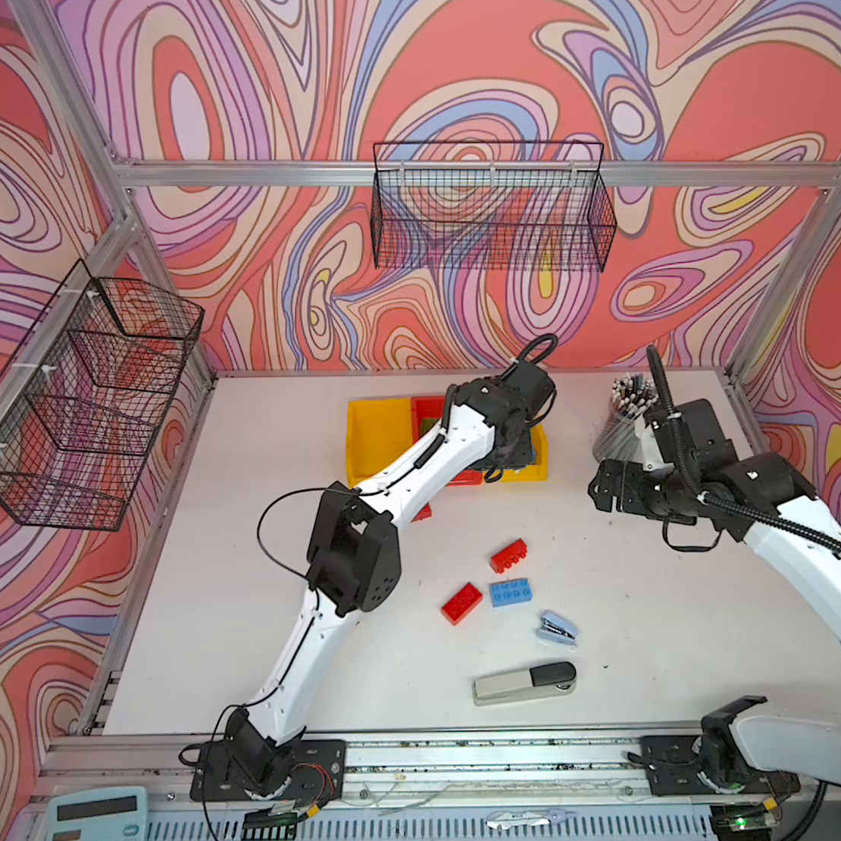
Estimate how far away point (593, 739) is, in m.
0.78
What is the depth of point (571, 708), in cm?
80.7
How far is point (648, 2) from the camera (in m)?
0.79
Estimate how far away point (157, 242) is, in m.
1.03
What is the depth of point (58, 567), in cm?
81.0
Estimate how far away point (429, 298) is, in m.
1.16
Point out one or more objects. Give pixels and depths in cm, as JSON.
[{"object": "blue lego brick", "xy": [501, 593], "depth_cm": 89.6}, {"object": "red lego brick", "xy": [458, 610], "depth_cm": 88.6}, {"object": "grey black stapler", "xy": [545, 680], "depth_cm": 77.7}, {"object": "white calculator", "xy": [82, 822], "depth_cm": 69.3}]
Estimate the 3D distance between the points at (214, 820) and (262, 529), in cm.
42.7
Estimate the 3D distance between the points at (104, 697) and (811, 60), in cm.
142.4
